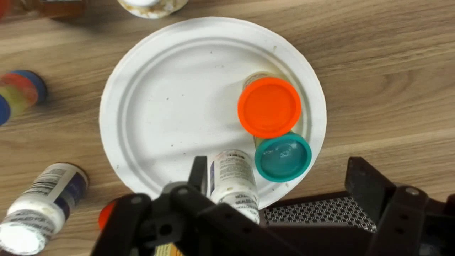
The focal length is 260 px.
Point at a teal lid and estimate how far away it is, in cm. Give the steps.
Location: (283, 157)
Opposite edges: (256, 165), (310, 150)
Size in the image = √((310 - 256)² + (165 - 150)²) = 56 px
Actual size ≈ 5.0 cm
Depth = focal length × actual size / size in the image = 260 × 5.0 / 56 = 23.2 cm
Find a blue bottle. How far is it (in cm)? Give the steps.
Location: (22, 92)
Opposite edges: (5, 74), (25, 109)
Size in the image = √((25 - 5)² + (109 - 74)²) = 40 px
Actual size ≈ 3.3 cm
Depth = focal length × actual size / size in the image = 260 × 3.3 / 40 = 21.4 cm
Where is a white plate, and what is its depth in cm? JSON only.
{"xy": [167, 113], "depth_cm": 26.0}
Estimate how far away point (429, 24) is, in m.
0.239
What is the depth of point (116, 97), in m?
0.230
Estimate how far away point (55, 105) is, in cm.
25.3
